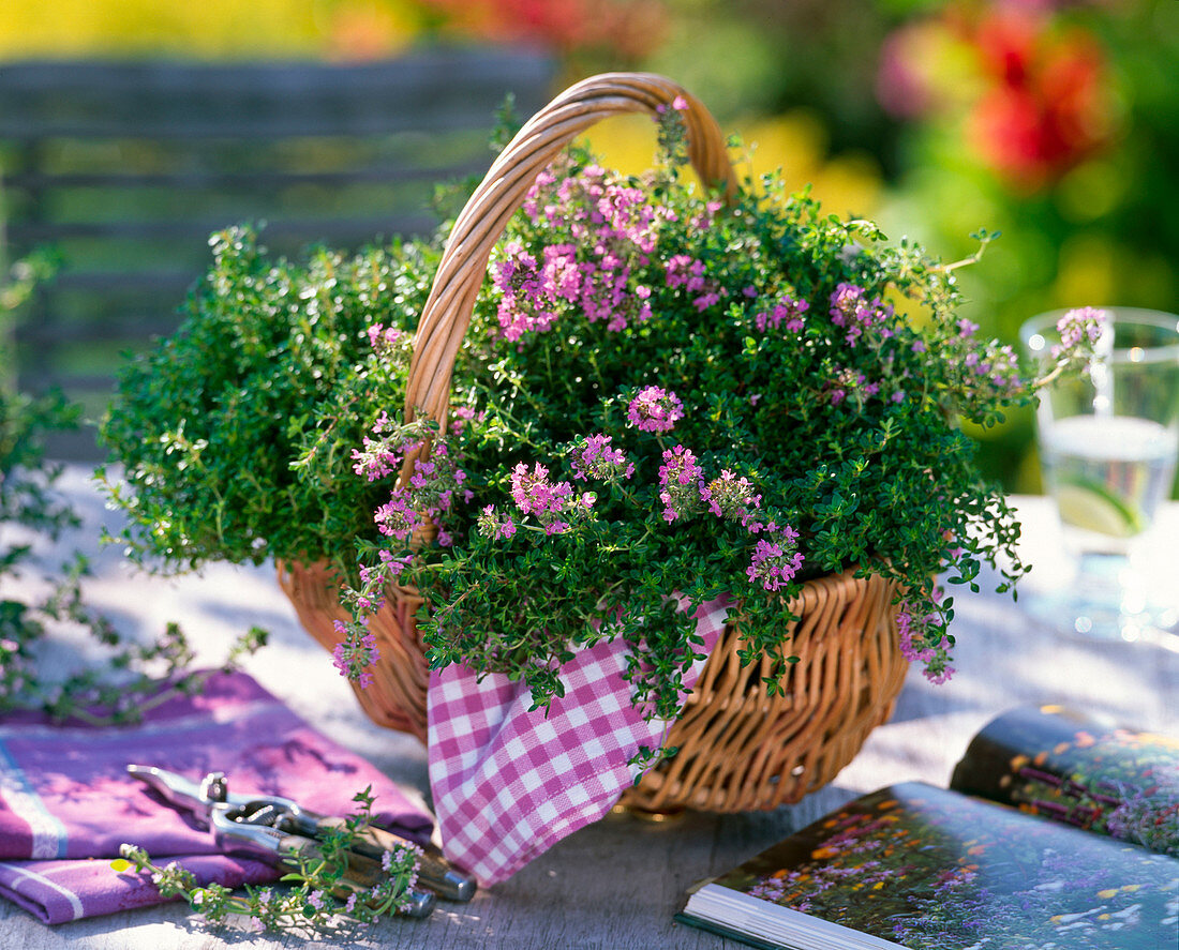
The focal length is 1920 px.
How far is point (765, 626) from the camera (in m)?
0.858
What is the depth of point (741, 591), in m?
0.856
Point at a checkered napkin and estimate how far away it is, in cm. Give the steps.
Pixel: (537, 753)
Edges: (439, 824), (728, 607)
Size in pixels = sqrt((728 - 439)^2 + (824 - 607)^2) = 361 px
Actual size: about 16.9 cm
Depth = focal length * actual size / size in pixels = 1920 * 16.9 / 361 = 89.9 cm
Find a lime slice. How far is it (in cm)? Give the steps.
Pixel: (1097, 509)
Edges: (1057, 493), (1144, 527)
Size in pixels = sqrt((1144 - 1057)^2 + (527 - 493)^2) = 93 px
Actual size: about 5.9 cm
Depth = focal length * actual size / size in pixels = 1920 * 5.9 / 93 = 121.8 cm
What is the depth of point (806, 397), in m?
0.907
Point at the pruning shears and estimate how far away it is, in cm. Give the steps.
Pixel: (299, 835)
Edges: (128, 770), (474, 892)
Size in pixels = sqrt((474 - 128)^2 + (892 - 770)^2) = 367 px
Actual size: about 17.9 cm
Depth = focal length * actual size / size in pixels = 1920 * 17.9 / 367 = 93.6 cm
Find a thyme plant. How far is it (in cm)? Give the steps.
Pixel: (592, 430)
Edges: (110, 436), (1080, 359)
Size in pixels = sqrt((1080 - 110)^2 + (436 - 359)^2) = 973 px
Actual size: about 46.4 cm
Depth = focal length * actual size / size in pixels = 1920 * 46.4 / 973 = 91.6 cm
